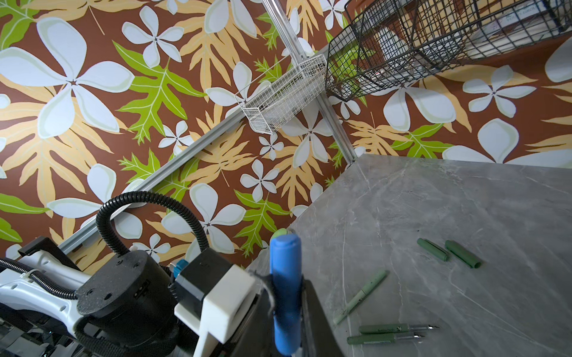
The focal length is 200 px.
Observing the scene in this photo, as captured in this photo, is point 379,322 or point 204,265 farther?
point 379,322

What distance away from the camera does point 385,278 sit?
0.404 m

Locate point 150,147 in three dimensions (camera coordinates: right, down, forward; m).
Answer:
(-0.404, -0.085, 0.601)

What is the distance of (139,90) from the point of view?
573 millimetres

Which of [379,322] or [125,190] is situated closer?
[379,322]

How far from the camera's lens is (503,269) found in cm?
30.9

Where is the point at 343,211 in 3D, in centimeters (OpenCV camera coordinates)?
(18.3, 10.0, 62.8)

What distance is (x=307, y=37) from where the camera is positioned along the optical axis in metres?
0.664

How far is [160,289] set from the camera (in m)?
0.185

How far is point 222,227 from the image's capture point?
718mm

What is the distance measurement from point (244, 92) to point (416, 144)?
22.25 inches

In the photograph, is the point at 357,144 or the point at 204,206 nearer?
the point at 204,206

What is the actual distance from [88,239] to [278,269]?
2.439ft

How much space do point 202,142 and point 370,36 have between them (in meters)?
0.531

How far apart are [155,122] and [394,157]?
0.767m

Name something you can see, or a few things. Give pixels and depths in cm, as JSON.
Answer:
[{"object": "pale green pen", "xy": [362, 293], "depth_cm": 39.9}, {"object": "blue pen cap", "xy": [285, 278], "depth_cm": 8.5}]

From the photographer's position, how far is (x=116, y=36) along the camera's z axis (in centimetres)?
53.7

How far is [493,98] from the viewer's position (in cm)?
38.8
